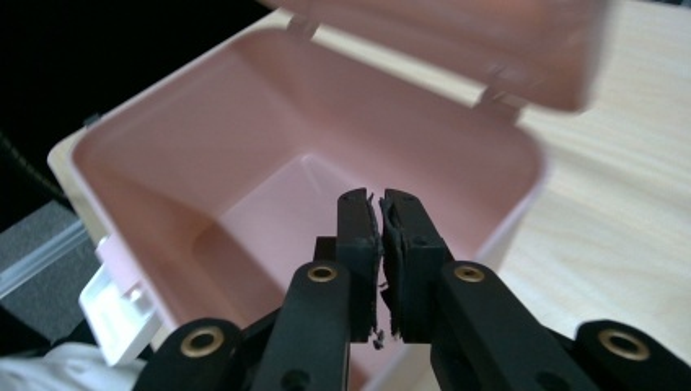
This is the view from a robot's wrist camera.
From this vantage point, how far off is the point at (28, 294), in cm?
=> 107.8 cm
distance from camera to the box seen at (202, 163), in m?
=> 0.271 m
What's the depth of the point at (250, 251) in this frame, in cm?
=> 28.7 cm
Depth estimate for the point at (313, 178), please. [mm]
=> 324 mm
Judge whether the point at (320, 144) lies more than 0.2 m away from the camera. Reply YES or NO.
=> YES
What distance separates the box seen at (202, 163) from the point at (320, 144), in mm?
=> 107 mm
